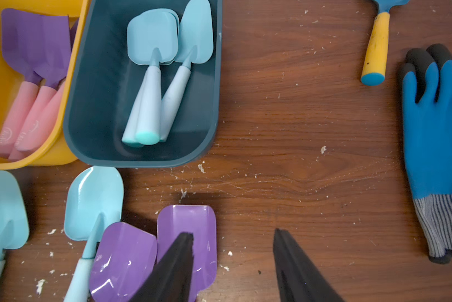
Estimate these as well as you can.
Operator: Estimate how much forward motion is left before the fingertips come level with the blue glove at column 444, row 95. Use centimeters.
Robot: 17.3
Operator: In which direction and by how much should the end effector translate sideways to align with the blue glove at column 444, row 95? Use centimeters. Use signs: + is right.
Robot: +27.1
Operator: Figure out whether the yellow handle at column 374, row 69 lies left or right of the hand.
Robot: right
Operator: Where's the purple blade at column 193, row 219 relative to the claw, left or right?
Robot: left
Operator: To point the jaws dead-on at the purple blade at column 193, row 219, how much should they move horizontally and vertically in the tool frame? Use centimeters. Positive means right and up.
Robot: -4.2, -9.0
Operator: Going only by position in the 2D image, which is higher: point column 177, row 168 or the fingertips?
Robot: Point column 177, row 168.
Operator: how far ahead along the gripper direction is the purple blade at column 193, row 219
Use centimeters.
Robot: 9.3
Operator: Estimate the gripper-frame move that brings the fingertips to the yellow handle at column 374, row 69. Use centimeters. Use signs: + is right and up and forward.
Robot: +19.1, +5.2, +19.8
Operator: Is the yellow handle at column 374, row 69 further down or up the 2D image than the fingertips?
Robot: Up.
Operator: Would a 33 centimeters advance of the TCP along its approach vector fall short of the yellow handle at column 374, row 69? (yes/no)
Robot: No.
